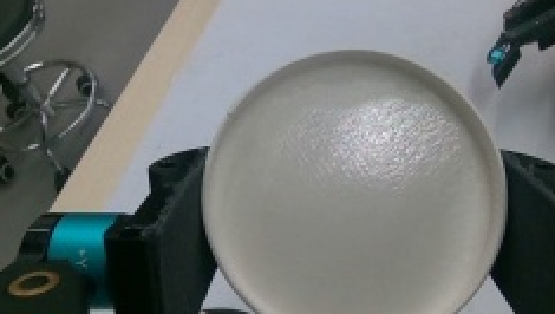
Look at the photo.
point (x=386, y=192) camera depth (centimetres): 8.9
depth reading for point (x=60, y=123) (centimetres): 147.9
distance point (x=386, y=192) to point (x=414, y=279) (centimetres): 1.6
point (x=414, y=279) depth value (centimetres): 8.6
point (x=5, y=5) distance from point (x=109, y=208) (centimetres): 86.0
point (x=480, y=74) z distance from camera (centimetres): 54.2
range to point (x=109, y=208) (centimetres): 52.5
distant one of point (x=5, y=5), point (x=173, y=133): point (x=5, y=5)
